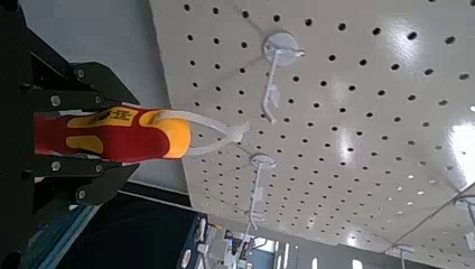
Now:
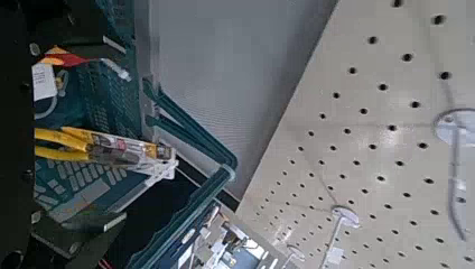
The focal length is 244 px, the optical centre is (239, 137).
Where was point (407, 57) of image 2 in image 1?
[215, 11]
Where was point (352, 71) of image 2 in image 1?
[190, 38]
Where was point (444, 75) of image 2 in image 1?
[245, 14]
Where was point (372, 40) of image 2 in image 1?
[187, 8]
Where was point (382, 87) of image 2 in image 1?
[216, 41]
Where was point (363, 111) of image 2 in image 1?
[217, 66]
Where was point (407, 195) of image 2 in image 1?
[287, 120]
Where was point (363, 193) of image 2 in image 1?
[261, 134]
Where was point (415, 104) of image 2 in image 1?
[244, 45]
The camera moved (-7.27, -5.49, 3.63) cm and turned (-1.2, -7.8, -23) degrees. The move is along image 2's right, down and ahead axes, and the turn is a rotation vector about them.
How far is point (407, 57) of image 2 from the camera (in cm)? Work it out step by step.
Same point in image 1: (215, 11)
Lens distortion: small
Corrected for the turn = (215, 11) rotated by (1.2, 7.8, 23) degrees = (301, 11)
Shift in x = 301 - 407 = -106 px
Pixels from centre = 301 - 239 = 62 px
Depth = (focal length * move right - pixels from centre * move ahead) / shift = (244 * (-7.27) - 62 * 3.63) / (-106) = (-1773.88 - 225.06) / (-106) = -1998.94 / (-106) = 18.9 cm
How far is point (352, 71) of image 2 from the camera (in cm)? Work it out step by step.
Same point in image 1: (190, 38)
Lens distortion: small
Corrected for the turn = (190, 38) rotated by (1.2, 7.8, 23) degrees = (266, 28)
Shift in x = 266 - 352 = -86 px
Pixels from centre = 266 - 239 = 27 px
Depth = (focal length * move right - pixels from centre * move ahead) / shift = (244 * (-7.27) - 27 * 3.63) / (-86) = (-1773.88 - 98.01) / (-86) = -1871.89 / (-86) = 21.8 cm
